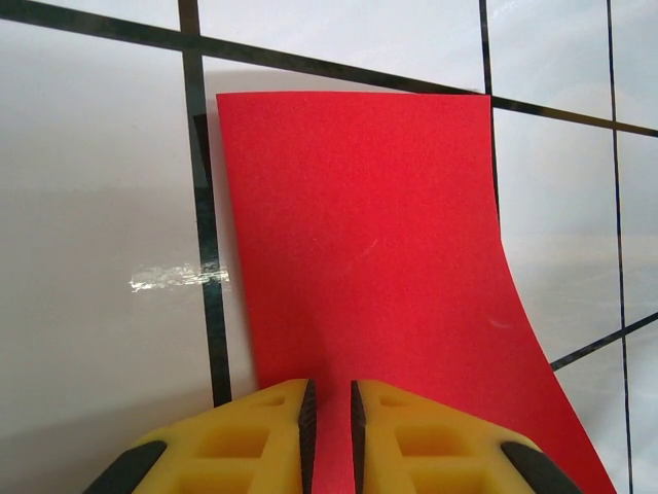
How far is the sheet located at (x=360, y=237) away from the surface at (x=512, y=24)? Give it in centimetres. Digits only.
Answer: 10.6
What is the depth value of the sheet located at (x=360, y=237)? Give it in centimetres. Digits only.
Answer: 10.5
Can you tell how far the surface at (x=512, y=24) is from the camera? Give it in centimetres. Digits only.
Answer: 14.6
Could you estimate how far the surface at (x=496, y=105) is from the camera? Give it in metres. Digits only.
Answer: 0.139
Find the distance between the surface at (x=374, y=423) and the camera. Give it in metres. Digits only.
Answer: 0.069
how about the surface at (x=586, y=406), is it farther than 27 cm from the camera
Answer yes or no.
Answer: no
